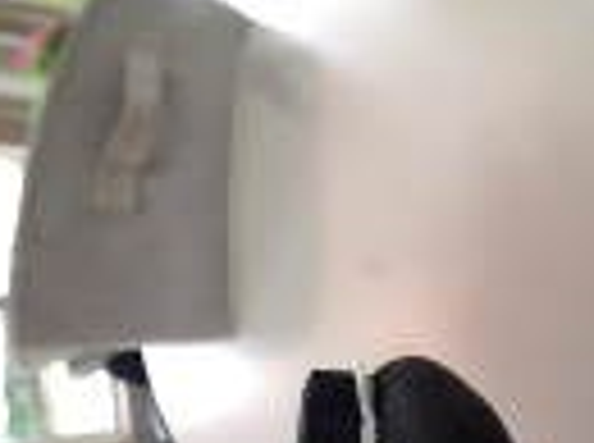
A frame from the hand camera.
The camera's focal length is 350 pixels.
checking depth order, the spot at pixel column 157, row 340 or the spot at pixel column 468, row 130 nearer the camera?
The spot at pixel column 468, row 130.
Let me know the depth of the spot at pixel column 43, row 308. [m] Round it.
Around 0.17 m.
Looking at this photo, what's the depth of the spot at pixel column 404, row 221? [m] Round it.
Around 0.16 m.
Of the spot at pixel column 349, row 15 and the spot at pixel column 408, row 107, which sits deeper in the scene?
The spot at pixel column 349, row 15.
What is the distance between the camera and the spot at pixel column 230, row 98? [m] Round it.
Around 0.30 m.
How much distance lies between the spot at pixel column 349, row 15 and the spot at pixel column 43, row 308, point to point? [m] Round it.
Around 0.25 m.
how far away is the spot at pixel column 230, row 98 from the spot at pixel column 468, row 130
[m] Round it.
Around 0.22 m.
